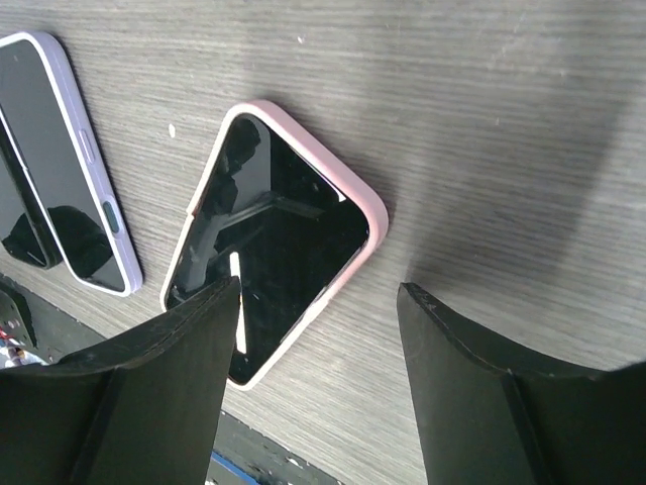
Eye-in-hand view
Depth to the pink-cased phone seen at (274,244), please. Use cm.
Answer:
~16.5 cm
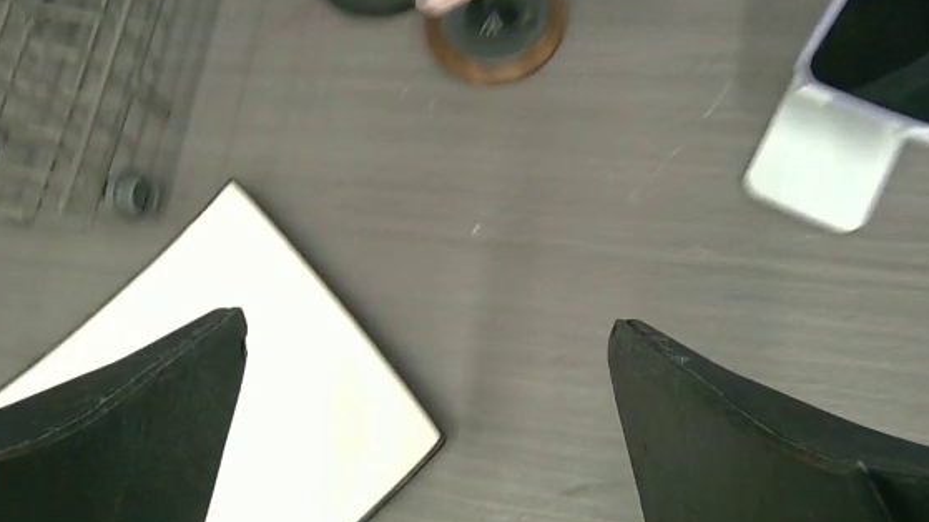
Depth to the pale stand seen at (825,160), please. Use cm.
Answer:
~36.5 cm
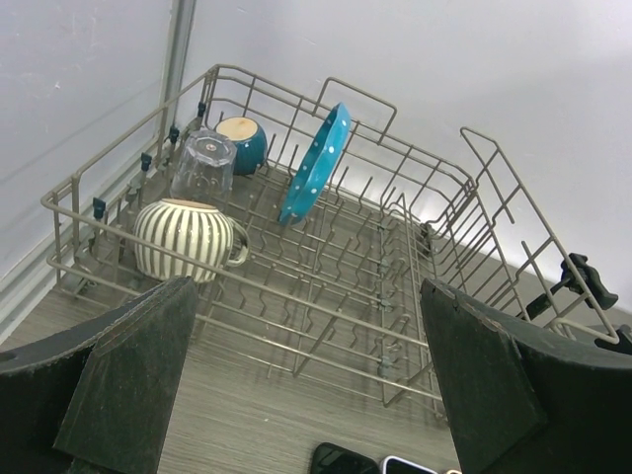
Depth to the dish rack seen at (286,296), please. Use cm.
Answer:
~32.4 cm
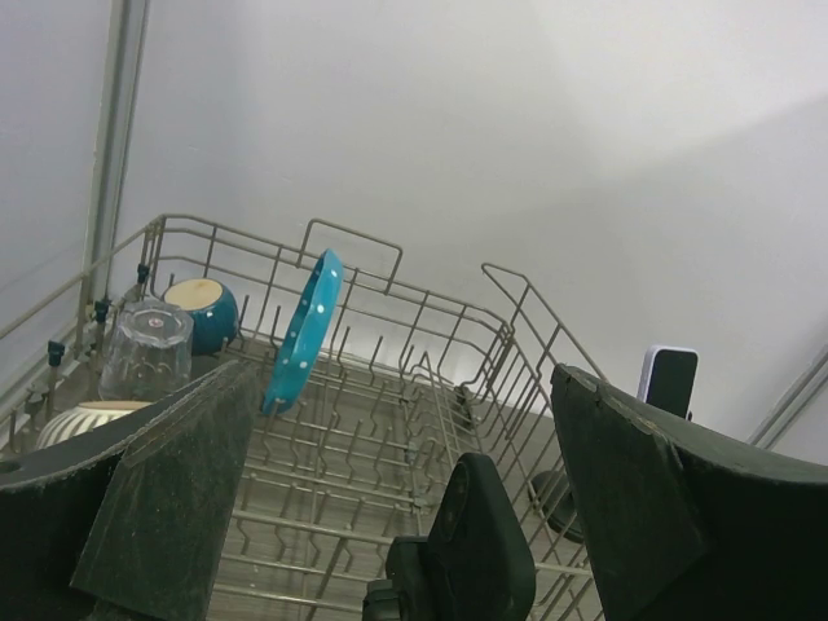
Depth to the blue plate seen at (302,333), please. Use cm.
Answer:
~47.8 cm
